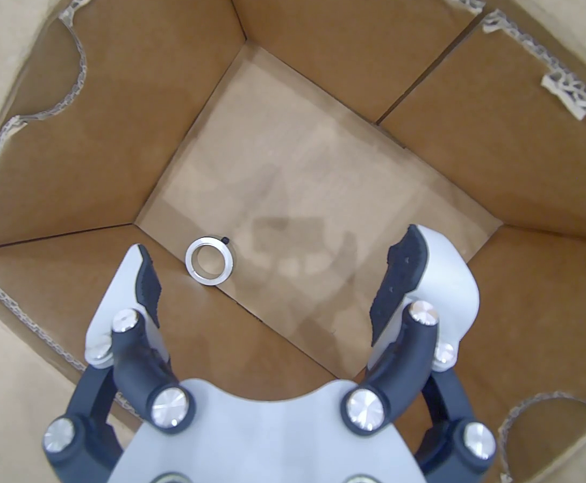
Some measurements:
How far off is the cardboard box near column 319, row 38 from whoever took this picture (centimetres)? Close to 15.7 centimetres.
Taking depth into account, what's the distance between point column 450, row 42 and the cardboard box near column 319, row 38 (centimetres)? Roughly 8.9 centimetres.
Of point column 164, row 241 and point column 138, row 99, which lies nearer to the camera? It's point column 138, row 99.
